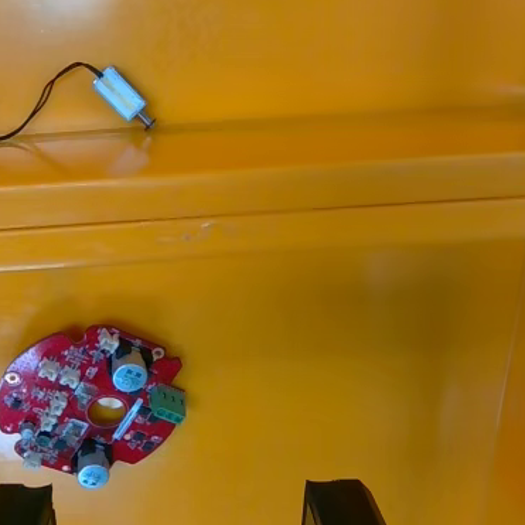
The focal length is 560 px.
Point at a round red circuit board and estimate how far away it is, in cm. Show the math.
Pixel: (94, 399)
Endpoints: (16, 453), (165, 348)
Apparent size = sqrt((165 - 16)^2 + (453 - 348)^2) = 182 px
Physical size: about 9.5 cm
Distance from the camera = focal length * physical size / apparent size = 560 * 9.5 / 182 = 29.2 cm
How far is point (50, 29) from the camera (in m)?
0.223
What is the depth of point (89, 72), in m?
0.229
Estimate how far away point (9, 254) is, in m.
0.188
